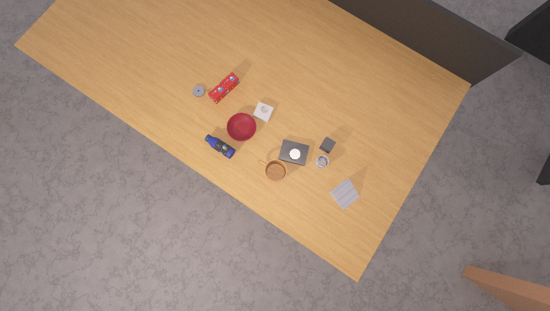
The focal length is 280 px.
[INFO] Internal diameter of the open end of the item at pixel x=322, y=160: 1.7 in
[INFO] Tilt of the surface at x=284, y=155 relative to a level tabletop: 0°
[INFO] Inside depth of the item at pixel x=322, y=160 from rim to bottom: 1.5 in
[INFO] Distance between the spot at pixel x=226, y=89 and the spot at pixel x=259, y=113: 6.5 in
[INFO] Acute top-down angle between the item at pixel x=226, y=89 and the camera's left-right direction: 46°
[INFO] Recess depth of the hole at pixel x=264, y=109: 0.5 in
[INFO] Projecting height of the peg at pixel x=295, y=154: 0.8 in
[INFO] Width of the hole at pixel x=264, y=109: 1.3 in
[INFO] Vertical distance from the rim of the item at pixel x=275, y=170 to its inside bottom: 2.3 in
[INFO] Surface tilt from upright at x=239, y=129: 90°
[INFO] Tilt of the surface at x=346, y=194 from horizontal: 29°
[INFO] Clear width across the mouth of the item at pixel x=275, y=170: 3.1 in
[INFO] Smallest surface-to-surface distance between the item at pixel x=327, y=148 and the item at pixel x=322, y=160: 1.0 in
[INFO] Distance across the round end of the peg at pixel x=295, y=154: 1.7 in
